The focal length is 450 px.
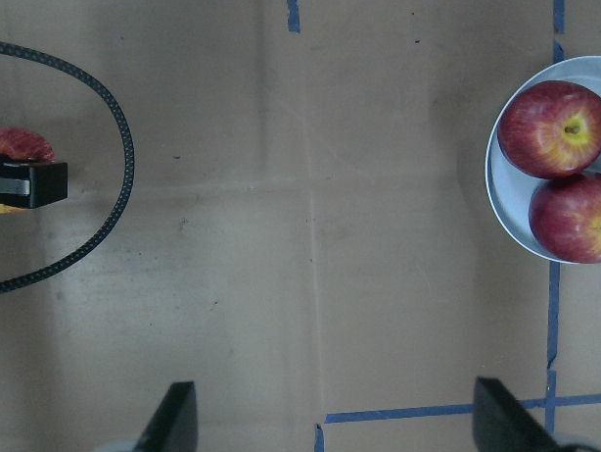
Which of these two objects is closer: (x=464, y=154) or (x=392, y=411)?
(x=464, y=154)

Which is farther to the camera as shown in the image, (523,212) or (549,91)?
(523,212)

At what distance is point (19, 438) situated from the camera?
1.483 feet

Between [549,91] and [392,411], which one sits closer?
[549,91]

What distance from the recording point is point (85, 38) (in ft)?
1.293

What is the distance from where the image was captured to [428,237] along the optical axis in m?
0.431

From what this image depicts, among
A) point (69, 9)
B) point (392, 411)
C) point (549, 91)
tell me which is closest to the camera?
point (549, 91)

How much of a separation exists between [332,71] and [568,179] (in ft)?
0.720

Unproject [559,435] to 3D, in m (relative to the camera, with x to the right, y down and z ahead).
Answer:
(0.268, 0.217, 0.468)

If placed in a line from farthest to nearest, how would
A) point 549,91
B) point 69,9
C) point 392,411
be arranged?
point 392,411
point 69,9
point 549,91

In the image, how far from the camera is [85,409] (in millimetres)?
449

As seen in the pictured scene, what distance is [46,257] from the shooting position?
1.392 feet

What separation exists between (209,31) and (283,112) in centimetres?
9.3

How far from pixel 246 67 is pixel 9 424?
42.0 cm

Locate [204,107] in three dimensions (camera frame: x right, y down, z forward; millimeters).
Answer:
(-86, -106, 406)

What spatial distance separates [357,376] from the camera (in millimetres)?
453

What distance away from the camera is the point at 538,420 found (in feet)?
1.525

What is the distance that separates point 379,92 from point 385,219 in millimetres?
115

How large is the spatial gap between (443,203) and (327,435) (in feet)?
0.855

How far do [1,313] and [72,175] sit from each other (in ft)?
0.500

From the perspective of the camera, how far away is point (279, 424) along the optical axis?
0.459m

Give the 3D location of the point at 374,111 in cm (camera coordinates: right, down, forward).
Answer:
(6.7, -10.3, 41.0)

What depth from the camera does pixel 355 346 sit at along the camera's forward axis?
0.447 meters
